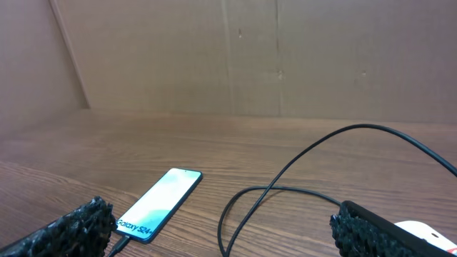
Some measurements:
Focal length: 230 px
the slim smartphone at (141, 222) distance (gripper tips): 297 millimetres
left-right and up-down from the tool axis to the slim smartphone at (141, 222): left 127 millimetres, then down 199 millimetres
